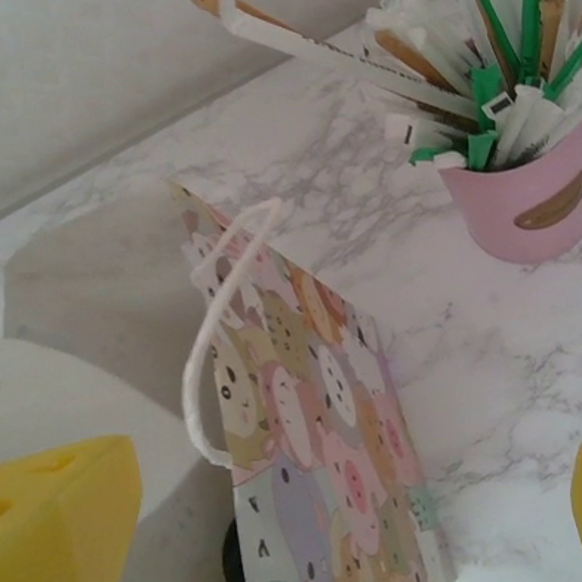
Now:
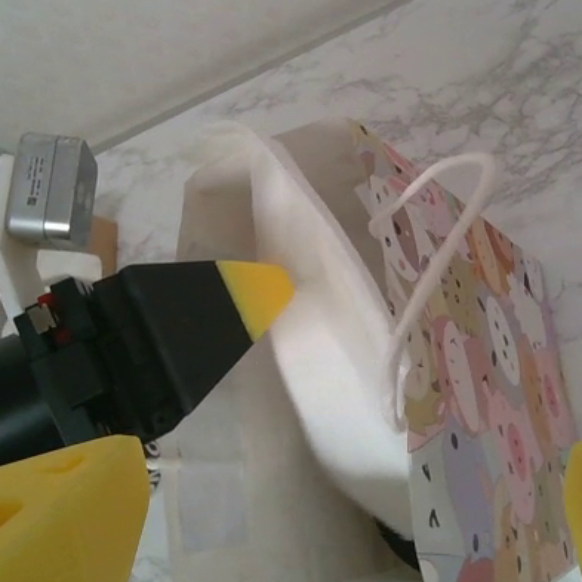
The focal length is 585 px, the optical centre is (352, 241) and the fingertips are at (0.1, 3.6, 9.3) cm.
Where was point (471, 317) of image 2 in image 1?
[302, 363]
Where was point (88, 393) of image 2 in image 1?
out of view
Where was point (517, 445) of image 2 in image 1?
[356, 480]
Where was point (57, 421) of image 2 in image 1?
out of view
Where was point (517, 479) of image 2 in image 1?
[357, 512]
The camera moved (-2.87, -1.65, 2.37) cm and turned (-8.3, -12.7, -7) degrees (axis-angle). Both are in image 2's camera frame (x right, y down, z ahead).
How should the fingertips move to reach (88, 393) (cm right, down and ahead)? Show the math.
In image 1: out of view, so can't triangulate
Depth: about 19.4 cm
Right of the camera = (x - centre x) * depth / focal length = (88 - 352) * 19.4 / 585 = -8.8 cm
Down from the camera = (y - centre y) * depth / focal length = (393 - 241) * 19.4 / 585 = 5.0 cm
From the fingertips = (right, down, depth) - fingertips = (-8.8, 5.0, 19.4) - (0.1, 3.6, 9.3) = (-8.9, 1.4, 10.1) cm
Would closing now pinch that exact spot? no
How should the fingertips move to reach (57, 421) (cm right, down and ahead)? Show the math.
In image 1: out of view, so can't triangulate
Depth: about 19.0 cm
Right of the camera = (x - centre x) * depth / focal length = (57 - 352) * 19.0 / 585 = -9.6 cm
Down from the camera = (y - centre y) * depth / focal length = (421 - 241) * 19.0 / 585 = 5.8 cm
From the fingertips = (right, down, depth) - fingertips = (-9.6, 5.8, 19.0) - (0.1, 3.6, 9.3) = (-9.7, 2.2, 9.7) cm
Would closing now pinch that exact spot? no
